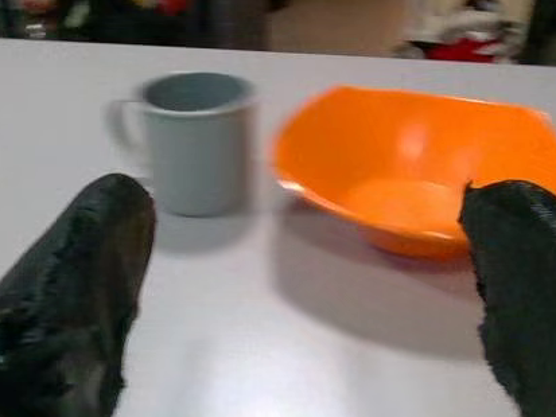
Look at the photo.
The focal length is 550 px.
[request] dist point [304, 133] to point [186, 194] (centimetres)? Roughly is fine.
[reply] 9 cm
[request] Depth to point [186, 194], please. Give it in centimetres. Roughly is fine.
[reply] 37 cm
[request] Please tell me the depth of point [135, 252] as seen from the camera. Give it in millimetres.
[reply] 88 mm
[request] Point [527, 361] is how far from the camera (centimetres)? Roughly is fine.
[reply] 8 cm
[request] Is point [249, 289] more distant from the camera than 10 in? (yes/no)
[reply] yes
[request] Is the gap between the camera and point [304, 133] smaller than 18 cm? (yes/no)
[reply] no
